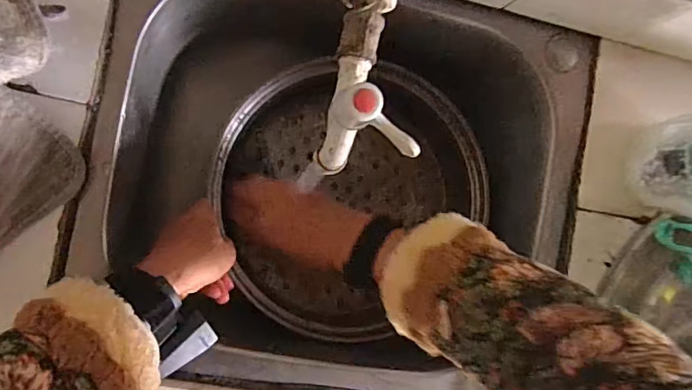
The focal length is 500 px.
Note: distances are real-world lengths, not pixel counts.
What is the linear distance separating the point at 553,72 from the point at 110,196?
1.305ft

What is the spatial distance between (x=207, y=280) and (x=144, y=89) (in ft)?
0.577

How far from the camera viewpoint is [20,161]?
12.77 inches

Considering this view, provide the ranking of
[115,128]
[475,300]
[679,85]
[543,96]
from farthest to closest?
[679,85]
[543,96]
[115,128]
[475,300]

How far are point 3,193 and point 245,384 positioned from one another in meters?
0.231

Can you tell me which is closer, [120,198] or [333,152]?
[333,152]

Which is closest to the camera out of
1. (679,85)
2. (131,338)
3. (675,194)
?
(131,338)

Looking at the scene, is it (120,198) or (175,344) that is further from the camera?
(120,198)

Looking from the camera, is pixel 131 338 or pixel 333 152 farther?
pixel 333 152

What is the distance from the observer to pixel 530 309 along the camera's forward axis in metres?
0.319

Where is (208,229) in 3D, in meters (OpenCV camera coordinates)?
(-0.114, 0.029, 0.398)

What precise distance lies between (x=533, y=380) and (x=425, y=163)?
301 millimetres

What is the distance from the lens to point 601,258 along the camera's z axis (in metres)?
0.476

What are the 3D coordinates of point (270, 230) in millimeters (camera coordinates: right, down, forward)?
(-72, 34, 459)

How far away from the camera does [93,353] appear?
0.893 feet

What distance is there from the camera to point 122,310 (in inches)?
11.47

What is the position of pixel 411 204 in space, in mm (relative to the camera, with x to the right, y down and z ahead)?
(70, 11, 567)

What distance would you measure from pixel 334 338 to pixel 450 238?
16.5 centimetres

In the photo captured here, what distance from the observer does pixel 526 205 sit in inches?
20.28

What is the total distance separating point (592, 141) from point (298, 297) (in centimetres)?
34.2

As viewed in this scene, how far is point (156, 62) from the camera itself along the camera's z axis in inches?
16.71

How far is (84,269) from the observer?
1.191ft

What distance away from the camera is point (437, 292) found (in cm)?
35.4
